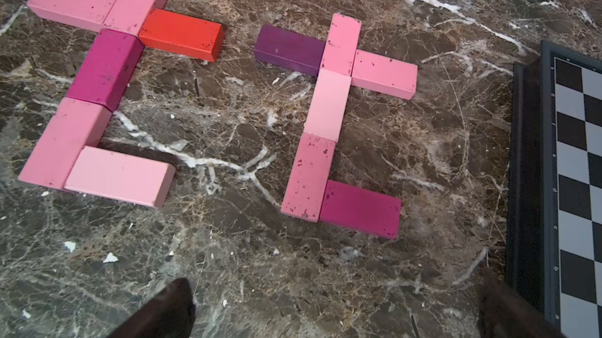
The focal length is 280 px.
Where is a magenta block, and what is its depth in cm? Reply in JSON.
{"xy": [107, 68], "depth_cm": 22.2}
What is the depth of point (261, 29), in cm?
25.6
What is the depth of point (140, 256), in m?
0.198
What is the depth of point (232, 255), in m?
0.207
